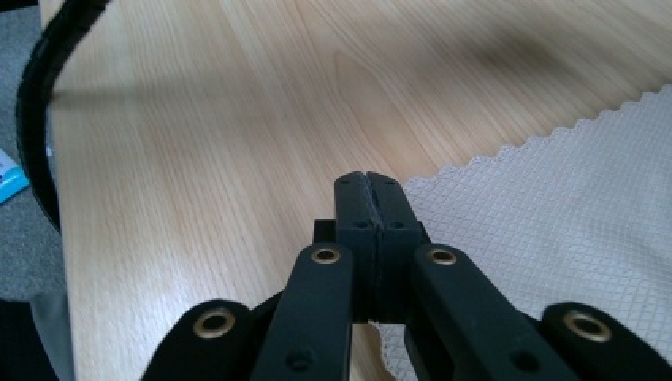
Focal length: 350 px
Input: quick q: the spot at (379,65) under 39 cm from the cam?
Output: yes
Input: the depth at the cloth at (571,207)? Use centimeters. Tell me briefly.
Output: Around 15.2 cm.
Input: Give the depth of the spot at (572,32) relative to the camera. Use centimeters. Tell me briefly.
Output: Approximately 21.9 cm.
Input: what is distance of the spot at (267,245) to the camera
Use centimeters. Tell me briefly.
Output: Depth: 13.1 cm.
